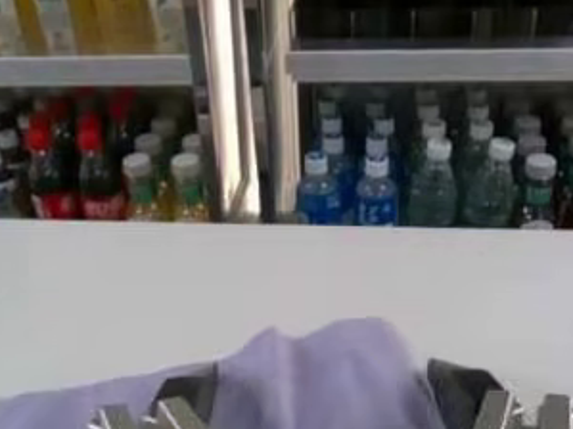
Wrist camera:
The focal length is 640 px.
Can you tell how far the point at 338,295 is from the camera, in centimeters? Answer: 26.6 cm
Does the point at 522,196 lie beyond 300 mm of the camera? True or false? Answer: true
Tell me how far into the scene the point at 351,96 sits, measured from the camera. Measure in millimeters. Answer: 1024 mm
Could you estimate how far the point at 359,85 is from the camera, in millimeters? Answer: 1013 mm
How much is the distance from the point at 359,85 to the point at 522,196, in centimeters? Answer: 31.6 cm
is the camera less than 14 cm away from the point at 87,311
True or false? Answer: false
